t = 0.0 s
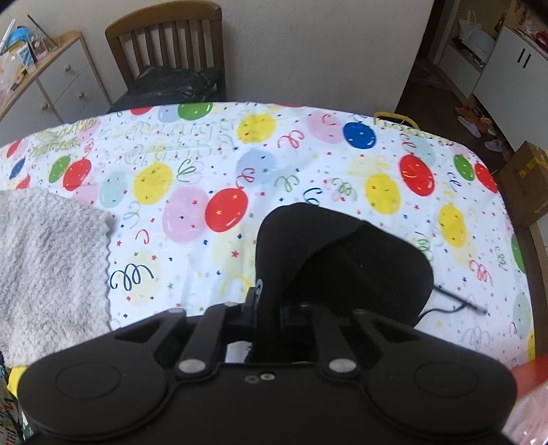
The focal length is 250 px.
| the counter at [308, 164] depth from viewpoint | 231 millimeters |
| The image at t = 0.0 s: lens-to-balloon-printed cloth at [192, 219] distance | 206 millimeters |
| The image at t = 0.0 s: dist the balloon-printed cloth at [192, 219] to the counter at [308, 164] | 117 millimeters |
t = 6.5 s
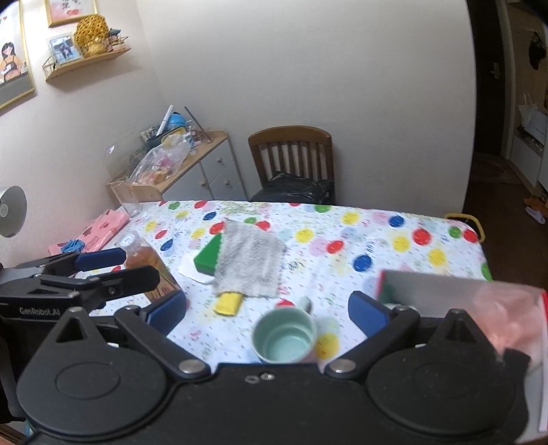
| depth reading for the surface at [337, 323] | 389 millimeters |
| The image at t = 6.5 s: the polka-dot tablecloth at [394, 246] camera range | 483 millimeters |
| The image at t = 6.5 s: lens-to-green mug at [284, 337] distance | 368 millimeters |
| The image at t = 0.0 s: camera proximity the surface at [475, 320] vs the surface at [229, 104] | The surface at [475, 320] |
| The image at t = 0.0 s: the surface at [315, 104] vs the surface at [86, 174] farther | The surface at [315, 104] |
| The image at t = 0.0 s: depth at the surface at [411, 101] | 1518 millimeters |
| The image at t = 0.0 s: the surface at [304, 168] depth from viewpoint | 229 millimeters |
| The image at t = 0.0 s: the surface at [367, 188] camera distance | 221 millimeters |
